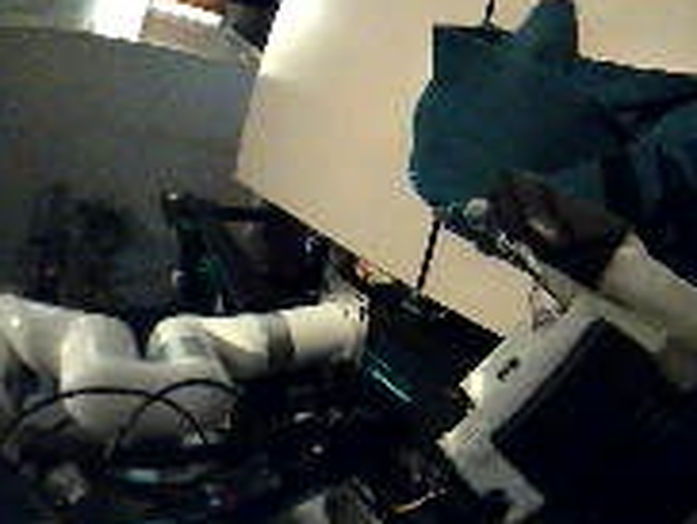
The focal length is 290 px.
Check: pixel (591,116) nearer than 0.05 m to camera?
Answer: no
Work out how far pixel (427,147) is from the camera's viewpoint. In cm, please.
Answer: 22.9
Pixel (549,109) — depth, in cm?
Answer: 13.1
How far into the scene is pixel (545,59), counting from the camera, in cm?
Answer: 18.1
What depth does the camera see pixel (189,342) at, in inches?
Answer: 14.0
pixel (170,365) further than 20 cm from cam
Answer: yes
